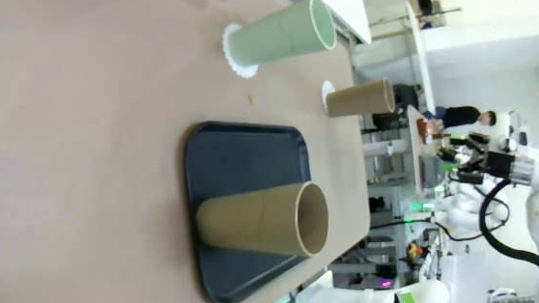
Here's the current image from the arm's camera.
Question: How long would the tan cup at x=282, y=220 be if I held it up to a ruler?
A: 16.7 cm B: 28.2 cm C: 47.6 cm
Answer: A

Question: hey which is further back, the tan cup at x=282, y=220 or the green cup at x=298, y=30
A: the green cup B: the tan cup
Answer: A

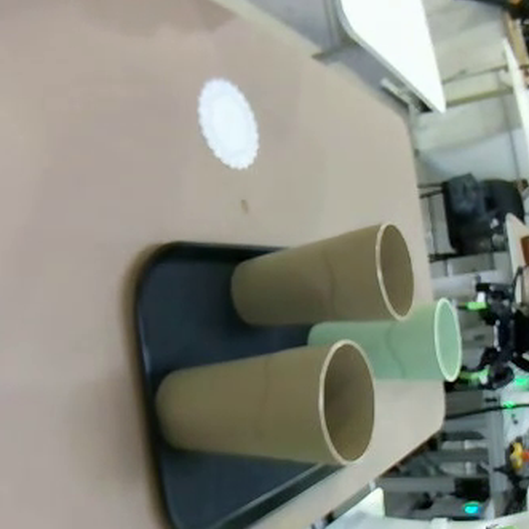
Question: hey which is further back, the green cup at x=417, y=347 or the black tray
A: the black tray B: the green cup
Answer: B

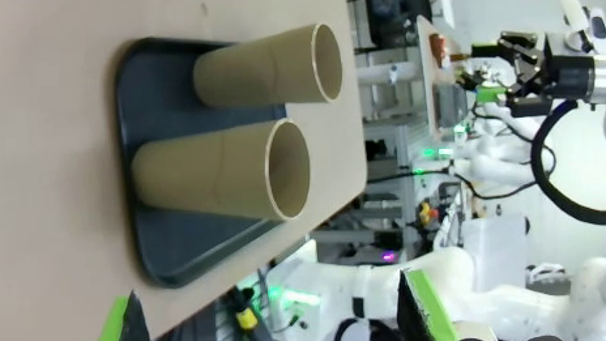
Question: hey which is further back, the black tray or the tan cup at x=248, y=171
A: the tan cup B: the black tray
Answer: B

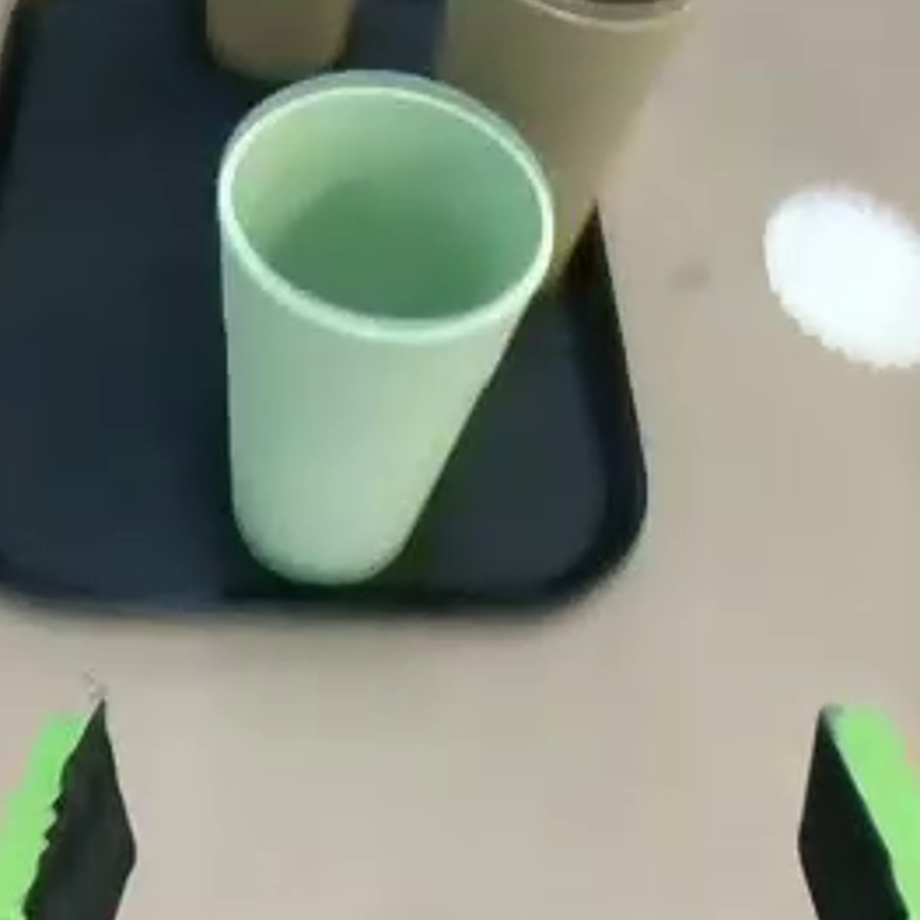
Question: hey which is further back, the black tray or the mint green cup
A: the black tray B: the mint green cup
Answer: A

